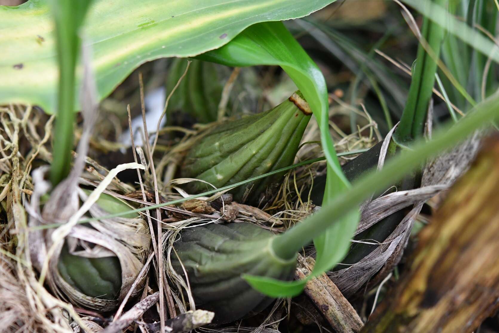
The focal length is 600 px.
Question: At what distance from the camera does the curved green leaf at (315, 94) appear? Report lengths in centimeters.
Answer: 21.6 cm

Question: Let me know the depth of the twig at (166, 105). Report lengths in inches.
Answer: 10.6 in

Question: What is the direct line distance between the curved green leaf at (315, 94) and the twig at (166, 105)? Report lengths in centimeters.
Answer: 8.2 cm

